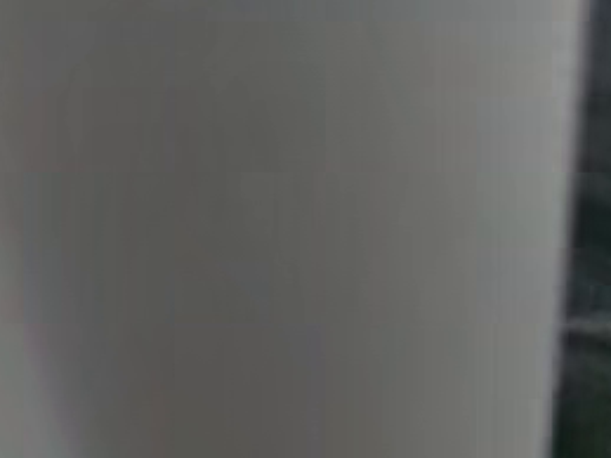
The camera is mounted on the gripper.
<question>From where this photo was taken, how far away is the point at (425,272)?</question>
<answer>around 5.0 cm</answer>
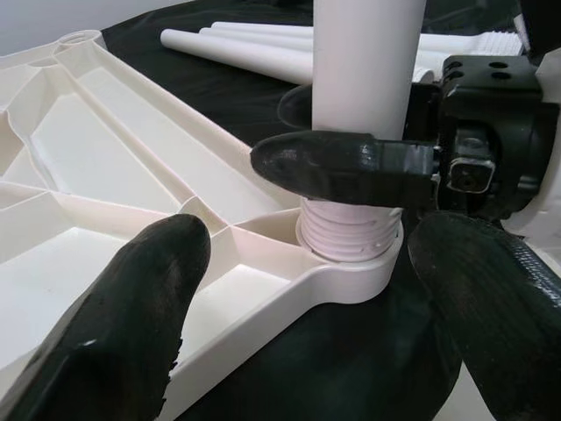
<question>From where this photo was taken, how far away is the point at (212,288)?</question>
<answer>around 17.3 cm</answer>
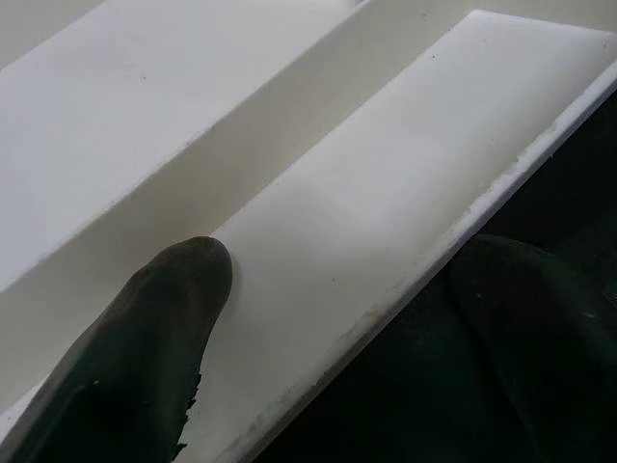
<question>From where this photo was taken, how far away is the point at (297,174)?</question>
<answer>around 12.2 cm</answer>
